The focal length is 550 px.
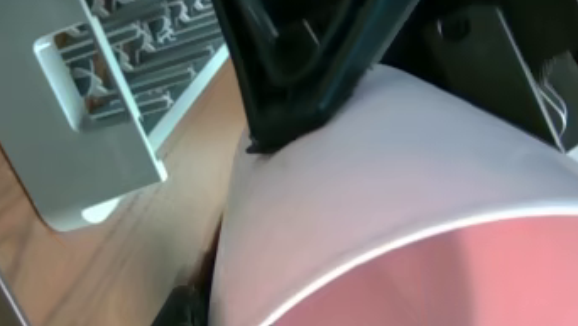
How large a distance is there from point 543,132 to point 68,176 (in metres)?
0.274

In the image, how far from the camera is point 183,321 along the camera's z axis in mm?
78

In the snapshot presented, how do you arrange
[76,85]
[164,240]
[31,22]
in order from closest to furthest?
[31,22] < [76,85] < [164,240]

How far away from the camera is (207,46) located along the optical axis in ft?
1.580

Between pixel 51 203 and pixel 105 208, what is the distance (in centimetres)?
3.7

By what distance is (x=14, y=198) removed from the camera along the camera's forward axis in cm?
33.9

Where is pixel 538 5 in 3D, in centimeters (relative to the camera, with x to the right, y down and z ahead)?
(6.5, -4.2, 15.4)

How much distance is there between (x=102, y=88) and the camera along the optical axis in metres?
0.315

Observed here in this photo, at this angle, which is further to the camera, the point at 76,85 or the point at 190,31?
the point at 190,31

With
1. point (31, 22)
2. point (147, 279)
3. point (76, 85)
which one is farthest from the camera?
point (147, 279)

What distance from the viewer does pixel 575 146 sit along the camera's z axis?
10.50 inches

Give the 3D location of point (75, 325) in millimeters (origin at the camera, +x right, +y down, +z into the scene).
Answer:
(-149, 113, 374)

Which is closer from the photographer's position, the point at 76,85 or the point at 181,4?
the point at 76,85

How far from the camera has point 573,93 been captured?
0.816 ft

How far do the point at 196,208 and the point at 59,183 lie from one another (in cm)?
24.7

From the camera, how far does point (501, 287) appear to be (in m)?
0.135

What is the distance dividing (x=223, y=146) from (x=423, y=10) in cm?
52.9

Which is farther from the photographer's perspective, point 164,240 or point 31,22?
point 164,240

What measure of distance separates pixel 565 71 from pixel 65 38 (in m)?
0.252

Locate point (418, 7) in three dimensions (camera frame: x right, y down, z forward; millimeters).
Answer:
(37, -45, 162)

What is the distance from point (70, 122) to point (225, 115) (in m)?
0.386

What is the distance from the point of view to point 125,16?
46.7 cm

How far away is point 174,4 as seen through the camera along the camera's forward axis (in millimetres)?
514
